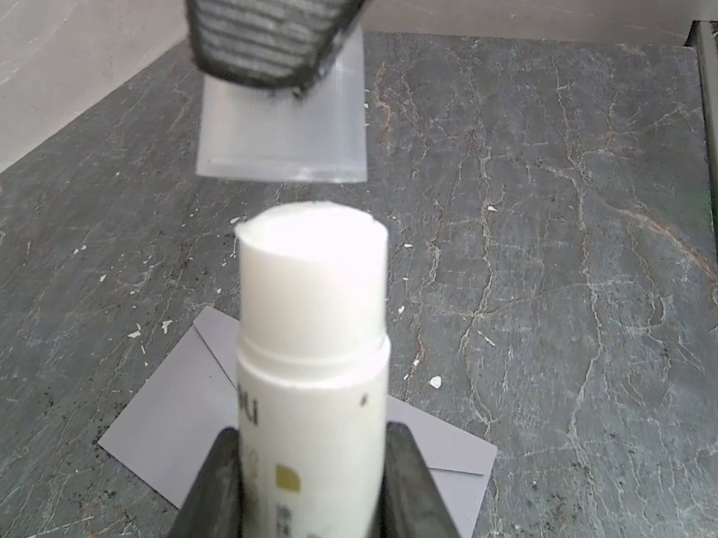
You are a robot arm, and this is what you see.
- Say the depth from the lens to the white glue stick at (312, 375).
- 0.07 m
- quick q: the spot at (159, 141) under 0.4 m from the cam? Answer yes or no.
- no
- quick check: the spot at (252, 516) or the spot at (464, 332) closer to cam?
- the spot at (252, 516)
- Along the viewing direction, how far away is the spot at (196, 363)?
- 0.34 m
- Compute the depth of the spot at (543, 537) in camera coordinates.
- 0.27 m
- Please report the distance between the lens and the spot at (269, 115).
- 0.06 m
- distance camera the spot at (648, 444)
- 0.29 m
